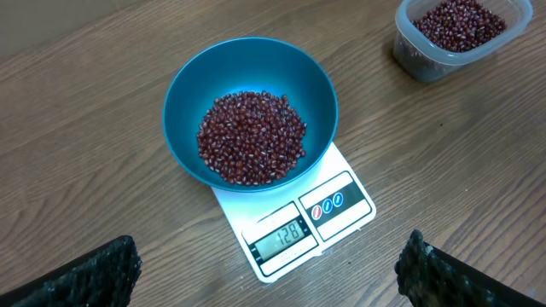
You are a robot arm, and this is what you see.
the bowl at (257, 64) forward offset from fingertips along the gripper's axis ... 26 cm
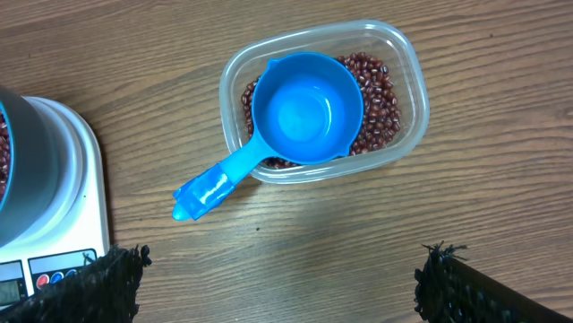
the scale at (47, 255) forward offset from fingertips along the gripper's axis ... 14 cm
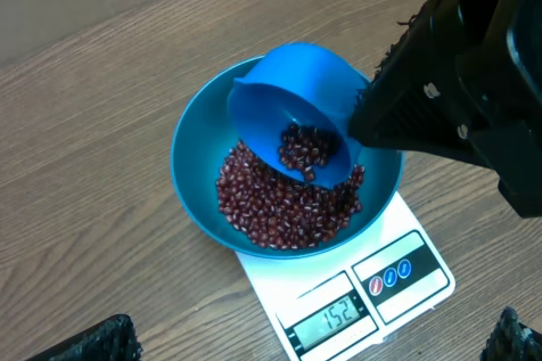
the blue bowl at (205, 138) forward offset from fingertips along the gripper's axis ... 22 cm
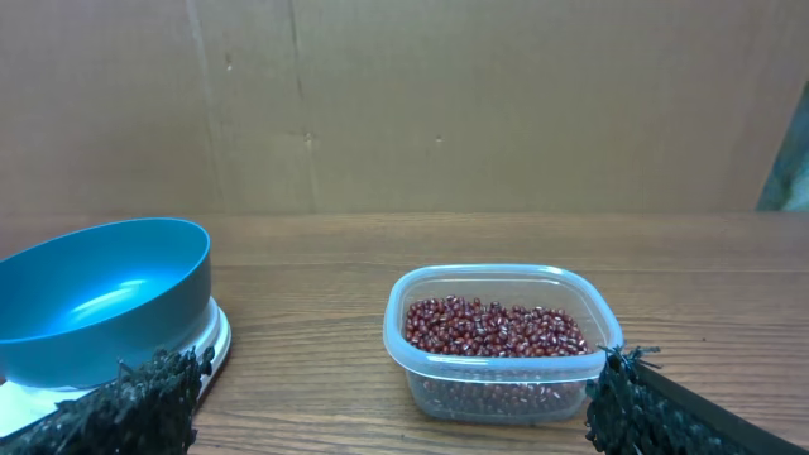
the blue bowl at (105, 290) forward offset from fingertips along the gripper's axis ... 24 cm
